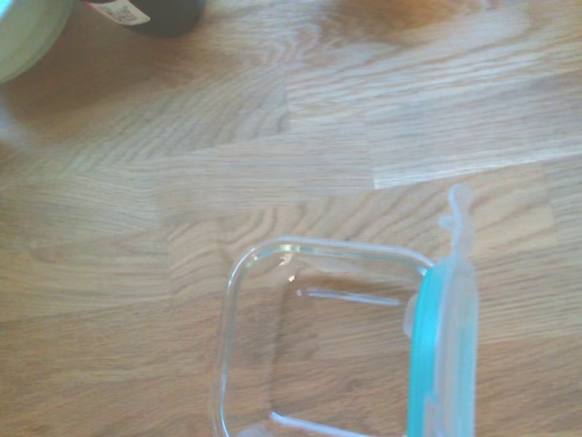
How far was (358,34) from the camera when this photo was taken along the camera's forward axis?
1.220ft

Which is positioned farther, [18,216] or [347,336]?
[18,216]

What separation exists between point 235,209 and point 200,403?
0.130 metres

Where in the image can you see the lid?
(443, 356)

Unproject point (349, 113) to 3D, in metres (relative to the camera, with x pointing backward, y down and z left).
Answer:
(-0.365, -0.073, -0.034)

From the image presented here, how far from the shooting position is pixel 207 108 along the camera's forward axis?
1.292ft

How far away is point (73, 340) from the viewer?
0.391m

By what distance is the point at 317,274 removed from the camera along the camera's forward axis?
1.155ft

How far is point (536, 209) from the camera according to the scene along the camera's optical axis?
32.5cm

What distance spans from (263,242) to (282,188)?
0.127 feet

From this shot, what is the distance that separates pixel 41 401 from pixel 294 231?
0.218 metres

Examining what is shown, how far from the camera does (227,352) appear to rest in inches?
14.16

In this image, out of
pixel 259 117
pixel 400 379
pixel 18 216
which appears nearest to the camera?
pixel 400 379

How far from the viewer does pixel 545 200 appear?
324 mm

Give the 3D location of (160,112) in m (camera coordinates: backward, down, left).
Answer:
(-0.403, -0.081, 0.102)

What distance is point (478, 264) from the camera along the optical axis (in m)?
0.328

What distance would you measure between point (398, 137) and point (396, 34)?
0.234 ft

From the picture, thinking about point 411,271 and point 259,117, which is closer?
point 411,271
